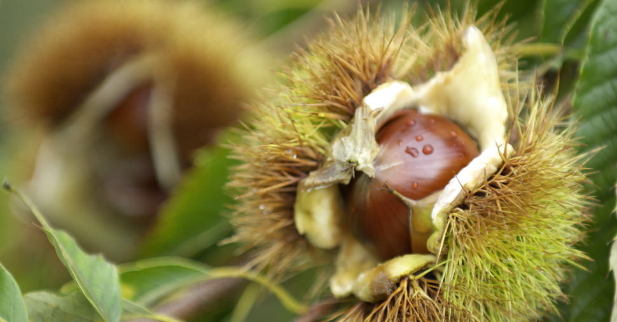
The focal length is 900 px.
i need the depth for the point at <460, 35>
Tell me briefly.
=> 18.4 cm or so.
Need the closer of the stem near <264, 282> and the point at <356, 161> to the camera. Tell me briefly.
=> The nearer one is the point at <356, 161>.
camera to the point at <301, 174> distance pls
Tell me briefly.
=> 18.1 cm, roughly.
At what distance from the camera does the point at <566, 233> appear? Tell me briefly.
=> Roughly 16.7 cm from the viewpoint.
